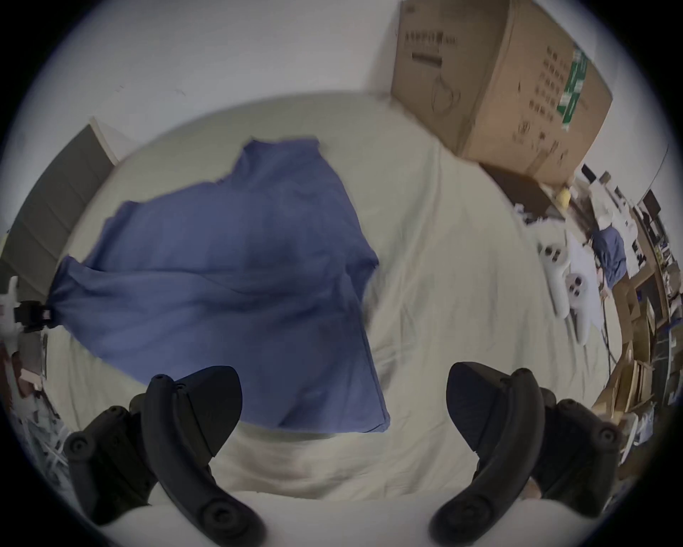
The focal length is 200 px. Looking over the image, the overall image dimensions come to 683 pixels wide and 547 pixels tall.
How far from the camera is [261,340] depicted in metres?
0.20

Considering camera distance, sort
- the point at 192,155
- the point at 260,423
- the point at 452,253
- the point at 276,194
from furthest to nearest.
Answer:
1. the point at 192,155
2. the point at 276,194
3. the point at 452,253
4. the point at 260,423

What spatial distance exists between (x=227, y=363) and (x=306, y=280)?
129 mm

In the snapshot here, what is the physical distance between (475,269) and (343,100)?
26.67 inches

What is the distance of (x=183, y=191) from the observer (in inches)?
11.50

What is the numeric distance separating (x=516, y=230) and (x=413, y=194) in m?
0.21

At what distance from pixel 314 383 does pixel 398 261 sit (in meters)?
0.16

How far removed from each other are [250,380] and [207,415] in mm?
136

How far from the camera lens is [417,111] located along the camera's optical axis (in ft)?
1.59

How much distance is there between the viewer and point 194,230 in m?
0.24

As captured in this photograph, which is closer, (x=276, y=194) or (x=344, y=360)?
(x=344, y=360)

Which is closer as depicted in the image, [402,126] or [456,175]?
[456,175]

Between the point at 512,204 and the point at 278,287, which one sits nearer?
the point at 278,287

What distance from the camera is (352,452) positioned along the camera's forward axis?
137mm

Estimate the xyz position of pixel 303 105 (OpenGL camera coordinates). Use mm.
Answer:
(-120, 539, -495)

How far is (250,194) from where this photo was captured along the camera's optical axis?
273 millimetres

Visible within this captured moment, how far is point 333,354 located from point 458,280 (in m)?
0.17

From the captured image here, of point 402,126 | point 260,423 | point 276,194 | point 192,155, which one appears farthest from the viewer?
point 402,126

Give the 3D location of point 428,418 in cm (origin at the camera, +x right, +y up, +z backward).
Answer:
(8.4, -13.9, -15.0)

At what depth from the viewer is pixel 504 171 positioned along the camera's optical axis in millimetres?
380

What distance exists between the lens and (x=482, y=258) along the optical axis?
0.24 metres

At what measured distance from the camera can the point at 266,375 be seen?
0.18m

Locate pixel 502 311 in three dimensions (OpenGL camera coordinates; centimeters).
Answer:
(20.8, -4.8, -20.4)
